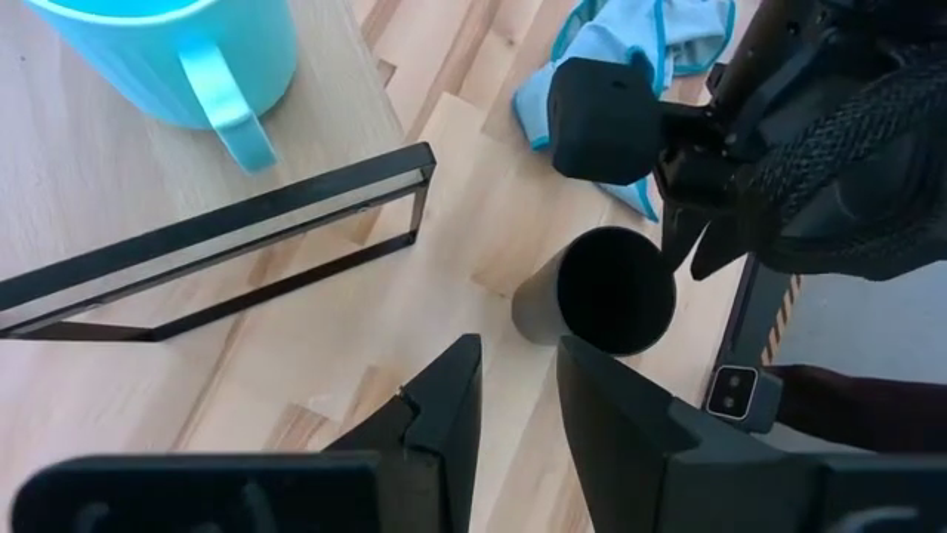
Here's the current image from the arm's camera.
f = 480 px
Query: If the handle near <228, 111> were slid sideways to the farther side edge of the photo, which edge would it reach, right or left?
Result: right
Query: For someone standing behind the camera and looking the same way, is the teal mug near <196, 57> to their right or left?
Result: left
